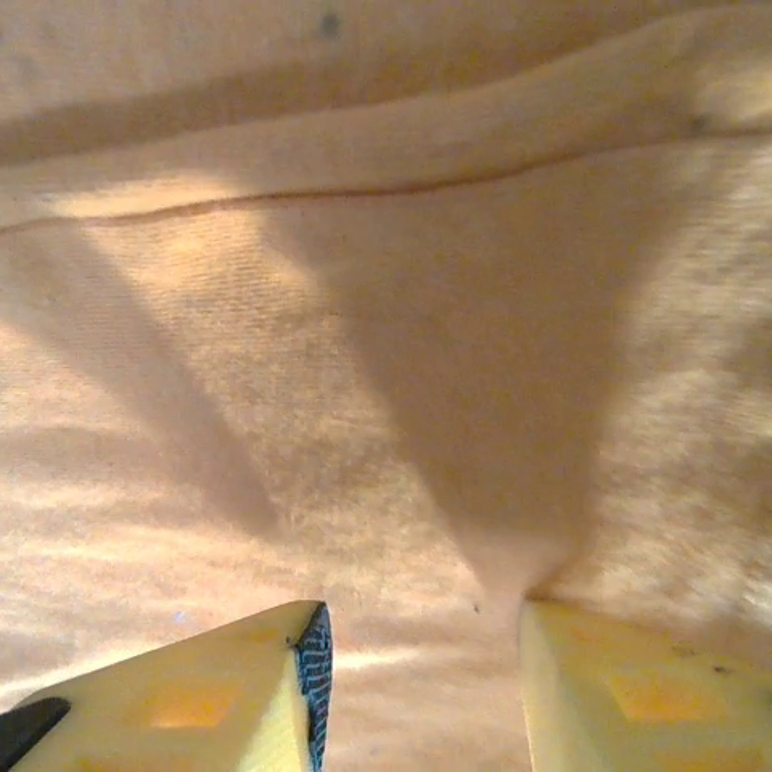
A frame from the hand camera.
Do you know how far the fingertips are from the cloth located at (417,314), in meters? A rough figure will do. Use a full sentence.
The cloth located at (417,314) sits 0.05 meters from the gripper's fingertips.
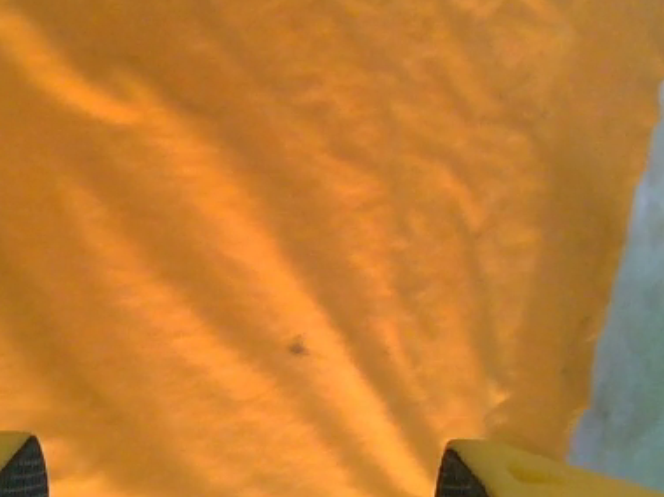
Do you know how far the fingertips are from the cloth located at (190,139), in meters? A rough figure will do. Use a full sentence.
The cloth located at (190,139) sits 0.19 meters from the gripper's fingertips.
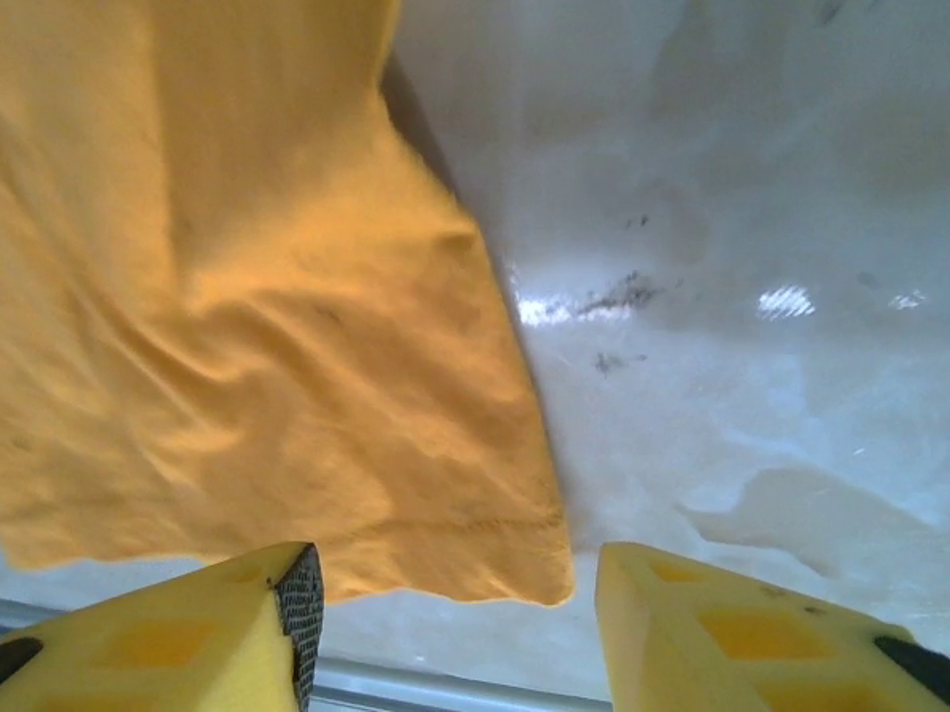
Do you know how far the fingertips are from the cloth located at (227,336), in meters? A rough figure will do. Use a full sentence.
The cloth located at (227,336) sits 0.09 meters from the gripper's fingertips.
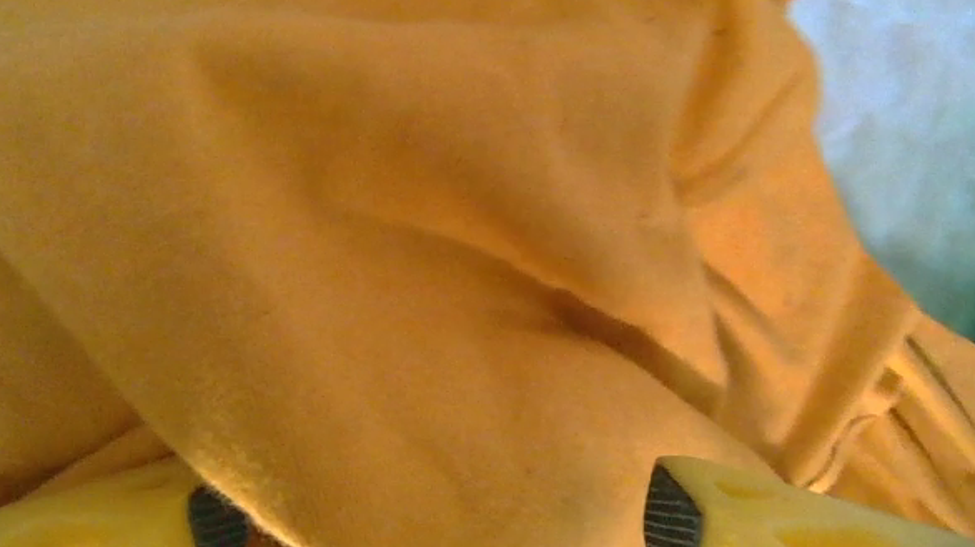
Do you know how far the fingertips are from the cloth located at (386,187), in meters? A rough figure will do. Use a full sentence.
The cloth located at (386,187) sits 0.05 meters from the gripper's fingertips.
